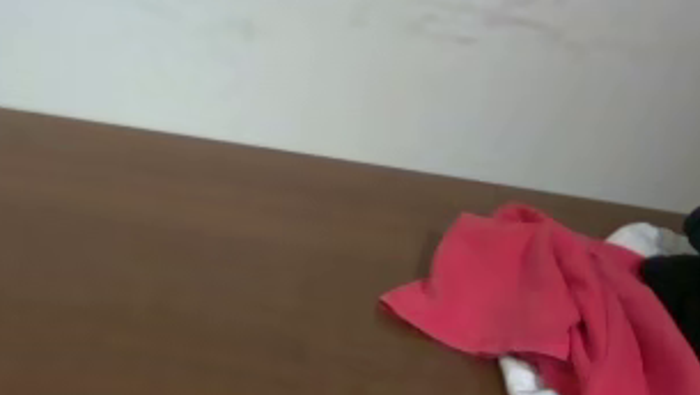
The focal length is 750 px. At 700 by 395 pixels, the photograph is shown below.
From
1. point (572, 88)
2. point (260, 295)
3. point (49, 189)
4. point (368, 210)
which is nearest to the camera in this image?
point (260, 295)

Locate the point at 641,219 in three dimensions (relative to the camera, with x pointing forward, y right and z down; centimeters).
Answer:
(63.3, 23.1, 1.8)

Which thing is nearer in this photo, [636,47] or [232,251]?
[232,251]

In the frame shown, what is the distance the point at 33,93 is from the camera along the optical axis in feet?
1.999

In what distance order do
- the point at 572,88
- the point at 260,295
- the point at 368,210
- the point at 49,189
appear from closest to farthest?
1. the point at 260,295
2. the point at 49,189
3. the point at 368,210
4. the point at 572,88

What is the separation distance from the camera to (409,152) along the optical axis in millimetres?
639

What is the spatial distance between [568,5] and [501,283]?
25.5cm

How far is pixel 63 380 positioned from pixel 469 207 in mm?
351

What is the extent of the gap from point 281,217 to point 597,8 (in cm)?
28.9

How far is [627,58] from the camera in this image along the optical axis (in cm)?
61.0

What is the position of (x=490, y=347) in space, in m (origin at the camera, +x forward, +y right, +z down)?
(0.410, 0.074, 0.081)

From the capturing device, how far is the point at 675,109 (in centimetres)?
62.8

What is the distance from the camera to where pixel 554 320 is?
0.405m

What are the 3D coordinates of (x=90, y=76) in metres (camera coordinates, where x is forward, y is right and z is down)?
(0.605, -0.217, -0.101)

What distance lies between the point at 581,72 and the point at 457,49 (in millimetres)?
98

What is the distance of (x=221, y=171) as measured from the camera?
579mm

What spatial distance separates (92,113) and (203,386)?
1.125 feet

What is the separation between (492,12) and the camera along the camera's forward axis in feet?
1.944

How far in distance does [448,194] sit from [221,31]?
223 mm

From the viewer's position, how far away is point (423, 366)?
40.4cm

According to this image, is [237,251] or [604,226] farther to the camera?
[604,226]

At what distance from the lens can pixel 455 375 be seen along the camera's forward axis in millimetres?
403
